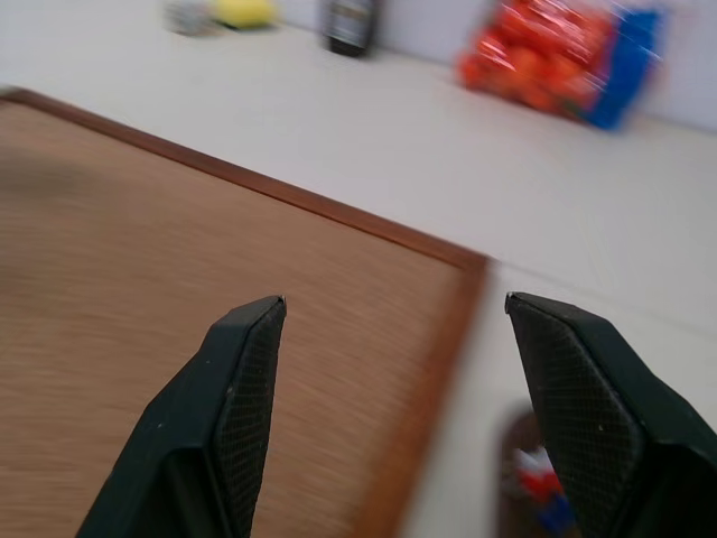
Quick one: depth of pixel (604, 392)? about 2.5in
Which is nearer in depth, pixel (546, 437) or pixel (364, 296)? pixel (546, 437)
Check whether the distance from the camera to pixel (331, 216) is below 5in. no
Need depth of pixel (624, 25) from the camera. about 18.1in
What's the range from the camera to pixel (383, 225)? about 10.7in
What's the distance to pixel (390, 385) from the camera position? about 7.3in
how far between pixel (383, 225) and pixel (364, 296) about 2.5in
